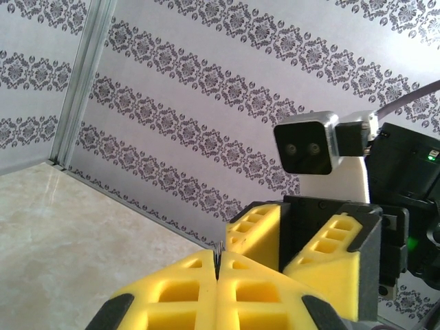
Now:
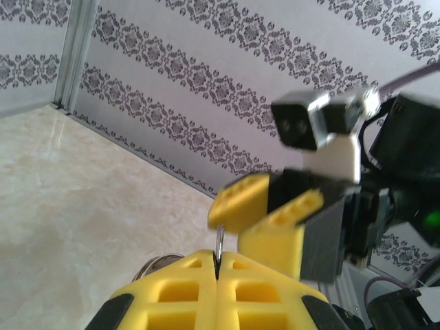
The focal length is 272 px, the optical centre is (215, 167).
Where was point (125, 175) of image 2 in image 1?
[117, 228]
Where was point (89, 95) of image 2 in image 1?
[84, 151]
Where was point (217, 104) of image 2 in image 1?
[206, 156]
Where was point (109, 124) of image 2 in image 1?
[103, 177]
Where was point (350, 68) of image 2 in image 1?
hidden
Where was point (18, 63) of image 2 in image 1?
[18, 125]
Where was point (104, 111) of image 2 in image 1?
[98, 166]
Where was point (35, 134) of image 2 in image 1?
[29, 190]
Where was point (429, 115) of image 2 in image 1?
moved
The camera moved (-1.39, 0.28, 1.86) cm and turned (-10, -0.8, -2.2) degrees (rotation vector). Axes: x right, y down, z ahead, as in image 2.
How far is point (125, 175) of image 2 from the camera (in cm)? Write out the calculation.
In image 1: (117, 228)
Lens distortion: small
Corrected for the turn = (117, 228) rotated by (10, 0.8, 2.2) degrees = (122, 176)
Parallax in x = 122 - 125 = -3 px, too small to triangulate
Depth ≈ 54.5 cm
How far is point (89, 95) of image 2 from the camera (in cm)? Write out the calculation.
In image 1: (84, 151)
Lens distortion: small
Corrected for the turn = (84, 151) rotated by (10, 0.8, 2.2) degrees = (87, 98)
Parallax in y = 98 - 95 = 3 px, too small to triangulate
Depth ≈ 69.1 cm
